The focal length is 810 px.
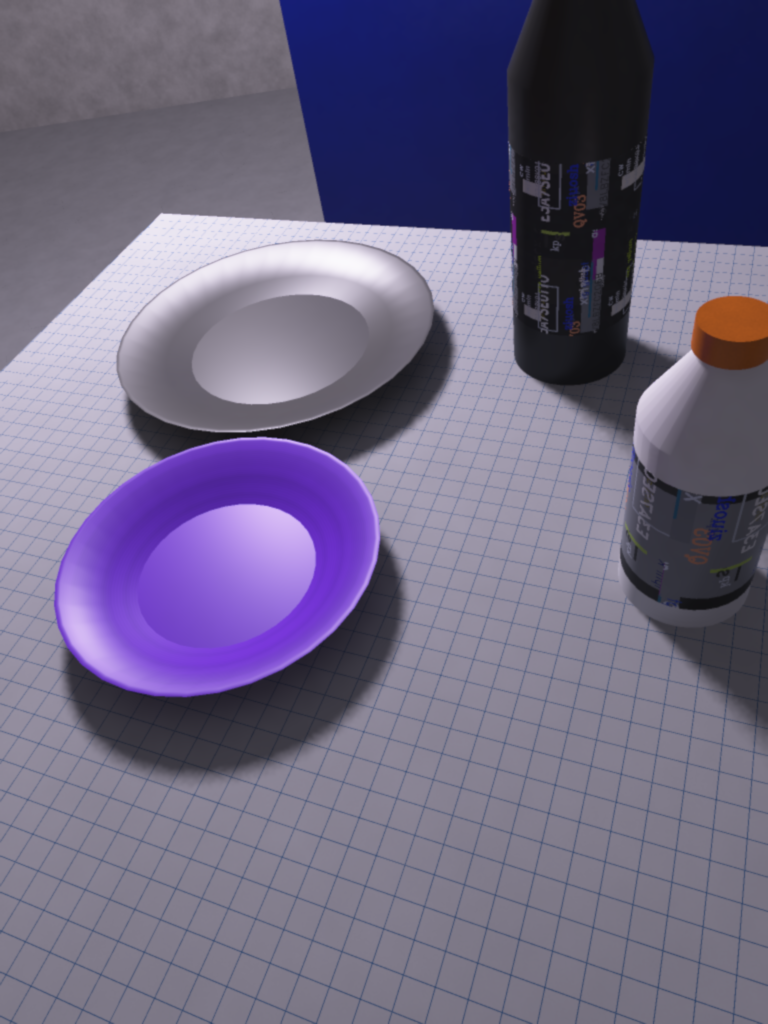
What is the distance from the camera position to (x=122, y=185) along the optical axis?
234.5 cm

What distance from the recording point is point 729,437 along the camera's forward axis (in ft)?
1.046

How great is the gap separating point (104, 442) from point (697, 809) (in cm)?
43.4

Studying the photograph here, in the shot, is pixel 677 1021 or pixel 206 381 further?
pixel 206 381

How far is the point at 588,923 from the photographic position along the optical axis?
12.60 inches

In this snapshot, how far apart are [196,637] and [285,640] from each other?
2.13 inches

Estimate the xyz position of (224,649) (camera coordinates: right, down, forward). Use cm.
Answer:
(-8.4, 7.2, 42.7)

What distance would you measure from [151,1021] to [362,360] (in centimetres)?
41.2

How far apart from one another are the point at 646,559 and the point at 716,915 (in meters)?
0.151

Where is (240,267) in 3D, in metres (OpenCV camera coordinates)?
(-0.118, -0.202, 0.668)

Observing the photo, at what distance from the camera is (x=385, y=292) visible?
62.3 cm

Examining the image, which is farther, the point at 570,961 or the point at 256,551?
the point at 256,551

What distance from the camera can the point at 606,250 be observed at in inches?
18.46

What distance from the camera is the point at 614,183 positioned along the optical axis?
441 mm

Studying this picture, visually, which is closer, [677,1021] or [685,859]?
[677,1021]

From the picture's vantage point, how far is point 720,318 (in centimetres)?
30.9

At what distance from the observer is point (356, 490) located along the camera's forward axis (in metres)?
0.470
